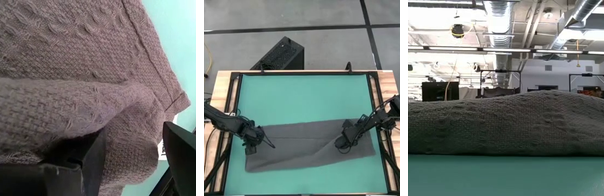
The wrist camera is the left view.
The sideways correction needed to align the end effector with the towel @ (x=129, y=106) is 0.3 cm to the left.
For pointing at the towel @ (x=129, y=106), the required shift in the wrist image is up.
